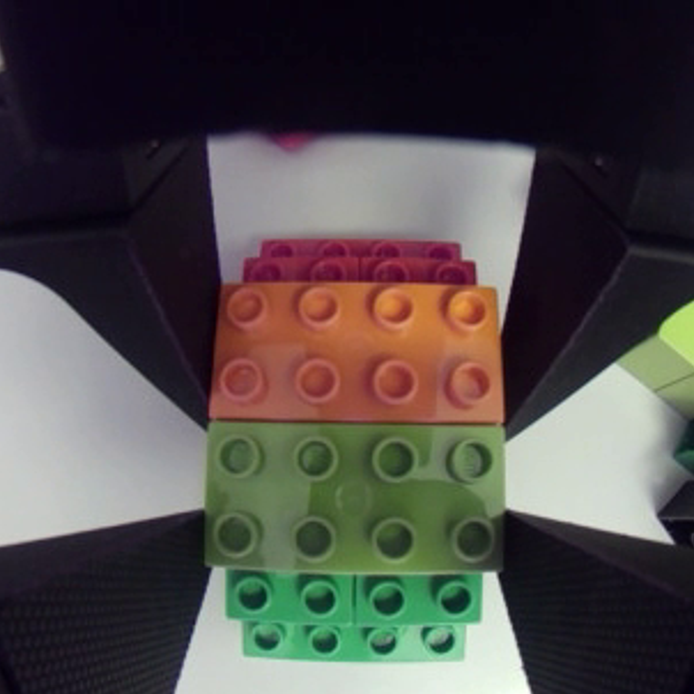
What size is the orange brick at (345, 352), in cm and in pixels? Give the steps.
Real span ~ 6.9 cm
Edge pixels: (218, 350), (500, 355)
Apparent span = sqrt((500 - 218)**2 + (355 - 350)**2) = 282 px
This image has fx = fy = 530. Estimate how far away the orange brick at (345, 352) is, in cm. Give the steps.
Depth = focal length * real span / apparent span = 530 * 6.9 / 282 = 13.0 cm
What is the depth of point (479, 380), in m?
0.123
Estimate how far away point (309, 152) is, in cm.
18.7
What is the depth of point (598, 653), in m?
0.065
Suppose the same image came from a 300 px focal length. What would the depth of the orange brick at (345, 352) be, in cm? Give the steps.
Depth = focal length * real span / apparent span = 300 * 6.9 / 282 = 7.3 cm
